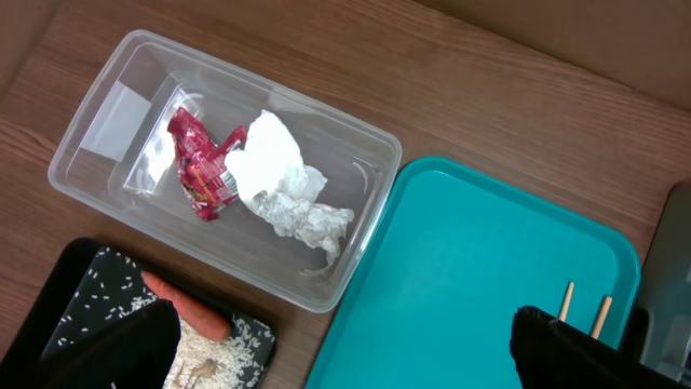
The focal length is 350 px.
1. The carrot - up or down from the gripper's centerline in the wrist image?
down
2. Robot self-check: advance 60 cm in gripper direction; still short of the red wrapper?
nope
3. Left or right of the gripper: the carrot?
left
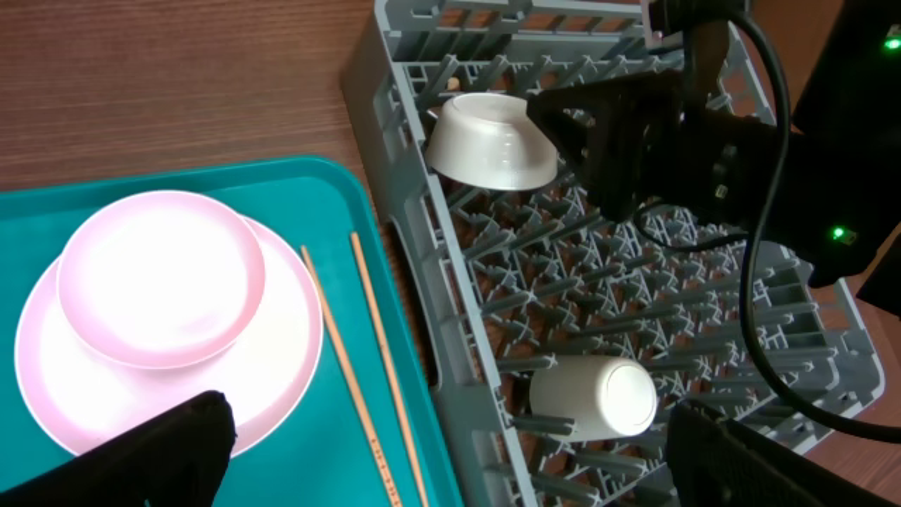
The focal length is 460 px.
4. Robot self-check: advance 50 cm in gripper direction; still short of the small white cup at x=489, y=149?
nope
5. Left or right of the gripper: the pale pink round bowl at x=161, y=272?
left
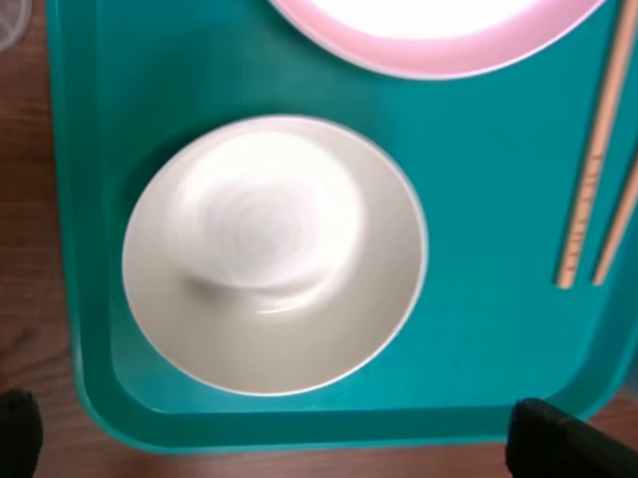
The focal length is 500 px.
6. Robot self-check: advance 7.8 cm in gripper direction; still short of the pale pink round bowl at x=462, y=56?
yep
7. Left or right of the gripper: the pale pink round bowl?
right
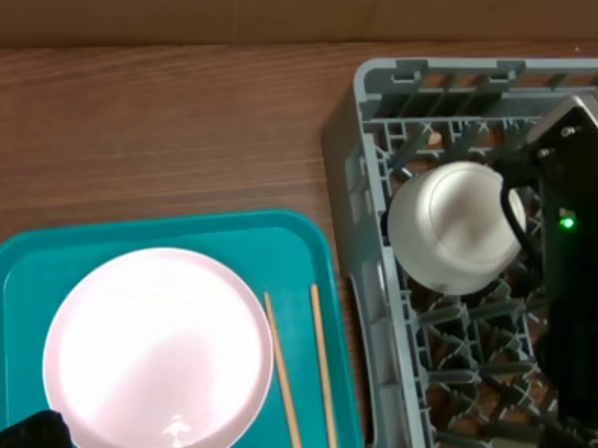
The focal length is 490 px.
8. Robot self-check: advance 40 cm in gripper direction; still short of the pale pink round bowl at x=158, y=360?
nope
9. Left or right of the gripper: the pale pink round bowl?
left
